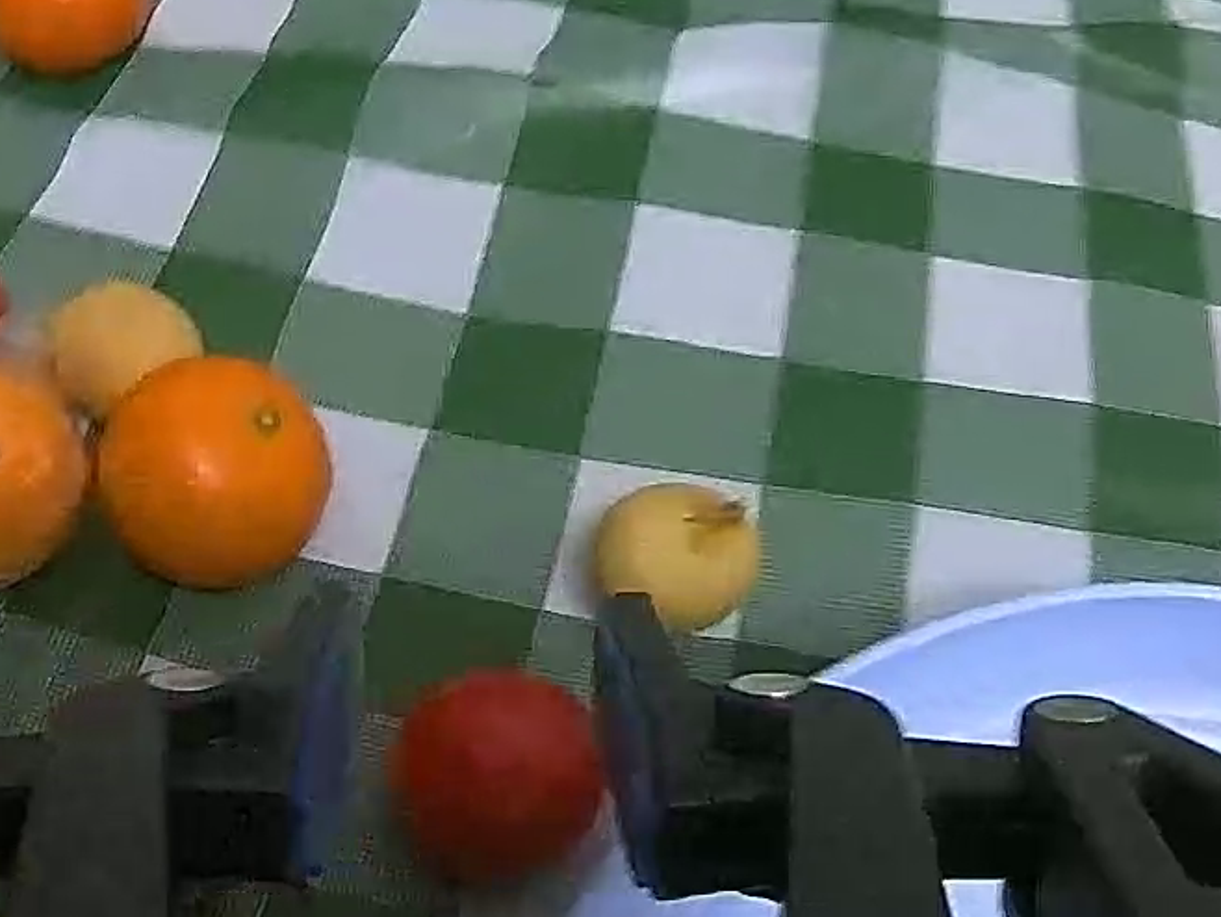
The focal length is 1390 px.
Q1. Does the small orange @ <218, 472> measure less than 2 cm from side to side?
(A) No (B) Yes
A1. (A) No

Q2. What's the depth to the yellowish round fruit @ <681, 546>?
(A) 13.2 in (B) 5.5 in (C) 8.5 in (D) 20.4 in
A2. (C) 8.5 in

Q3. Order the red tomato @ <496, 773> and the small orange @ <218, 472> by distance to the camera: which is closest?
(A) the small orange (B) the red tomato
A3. (B) the red tomato

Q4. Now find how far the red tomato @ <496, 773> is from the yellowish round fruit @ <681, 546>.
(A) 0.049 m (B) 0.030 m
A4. (A) 0.049 m

